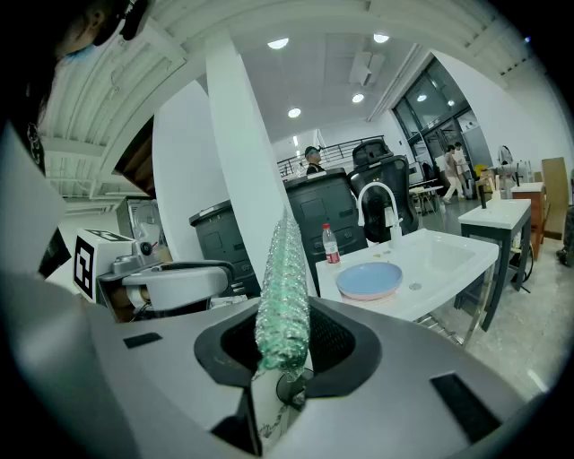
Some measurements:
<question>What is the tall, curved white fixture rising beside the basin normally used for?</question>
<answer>It is normally used to supply running water for washing.</answer>
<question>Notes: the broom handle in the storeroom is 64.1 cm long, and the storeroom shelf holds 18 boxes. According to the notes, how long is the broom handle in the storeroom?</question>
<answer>The broom handle is 64.1 cm long.</answer>
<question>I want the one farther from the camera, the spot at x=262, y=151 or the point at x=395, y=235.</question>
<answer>The point at x=395, y=235.</answer>
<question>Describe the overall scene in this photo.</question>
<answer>This is a fisheye view of a bright indoor workspace with white walls, ceiling lights and large dark storage bins. A white sink stands near the middle, and a shiny green object is close to the camera between the gripper's parts. A few people can be seen in the background.</answer>
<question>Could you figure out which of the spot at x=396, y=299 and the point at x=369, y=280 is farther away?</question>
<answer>The point at x=369, y=280.</answer>
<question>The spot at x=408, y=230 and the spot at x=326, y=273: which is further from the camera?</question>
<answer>The spot at x=408, y=230.</answer>
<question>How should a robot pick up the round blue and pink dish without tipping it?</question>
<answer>Grip it gently by the rim and keep it level while lifting.</answer>
